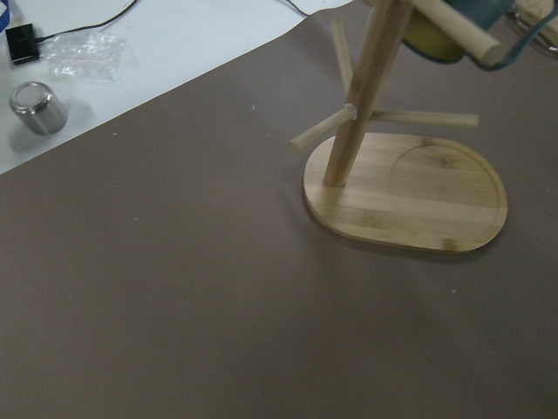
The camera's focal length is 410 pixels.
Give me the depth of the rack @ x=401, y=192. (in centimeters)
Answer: 43.5 cm.
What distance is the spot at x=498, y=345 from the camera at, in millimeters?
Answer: 382 mm.
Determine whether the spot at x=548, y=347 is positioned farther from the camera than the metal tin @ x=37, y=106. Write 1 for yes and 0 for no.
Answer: 0
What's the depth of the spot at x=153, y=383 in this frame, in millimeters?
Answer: 358 mm.
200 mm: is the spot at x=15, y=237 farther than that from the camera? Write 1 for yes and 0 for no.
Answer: 1
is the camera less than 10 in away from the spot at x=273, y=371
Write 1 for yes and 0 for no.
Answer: 0
